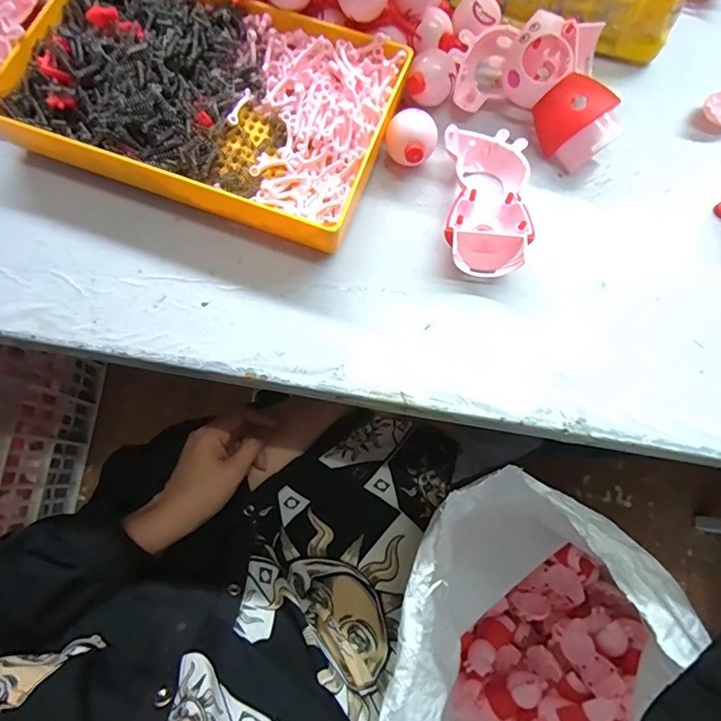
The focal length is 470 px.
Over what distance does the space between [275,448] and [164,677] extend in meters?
0.226

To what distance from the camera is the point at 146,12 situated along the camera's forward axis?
30.9 centimetres

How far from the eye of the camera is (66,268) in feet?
1.000

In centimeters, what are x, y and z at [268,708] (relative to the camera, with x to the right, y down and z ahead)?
(-5.4, 20.1, 27.9)

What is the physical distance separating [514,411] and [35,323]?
1.002 ft

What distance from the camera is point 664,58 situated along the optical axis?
36.7 cm

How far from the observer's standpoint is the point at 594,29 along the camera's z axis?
32.8 cm

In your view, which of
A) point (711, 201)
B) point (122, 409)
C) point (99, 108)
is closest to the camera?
point (99, 108)

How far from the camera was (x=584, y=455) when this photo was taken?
3.357 feet

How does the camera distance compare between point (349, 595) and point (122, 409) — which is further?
point (122, 409)

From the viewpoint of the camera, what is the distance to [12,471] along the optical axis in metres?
0.792

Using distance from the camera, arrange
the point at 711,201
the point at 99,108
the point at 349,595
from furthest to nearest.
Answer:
the point at 349,595, the point at 711,201, the point at 99,108

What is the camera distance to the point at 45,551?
14.11 inches

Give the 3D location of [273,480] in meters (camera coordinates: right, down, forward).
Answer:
(-0.088, 0.119, 0.472)

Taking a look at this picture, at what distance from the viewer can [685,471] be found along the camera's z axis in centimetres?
101.2

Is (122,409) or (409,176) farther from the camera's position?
(122,409)

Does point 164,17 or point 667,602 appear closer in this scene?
point 164,17

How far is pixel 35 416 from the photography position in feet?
2.756

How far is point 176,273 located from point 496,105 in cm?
25.8

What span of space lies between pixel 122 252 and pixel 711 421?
38.9 centimetres

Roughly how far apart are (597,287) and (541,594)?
0.681m

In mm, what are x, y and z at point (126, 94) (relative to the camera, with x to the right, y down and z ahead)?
(-145, -165, 284)

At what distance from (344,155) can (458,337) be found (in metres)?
0.139
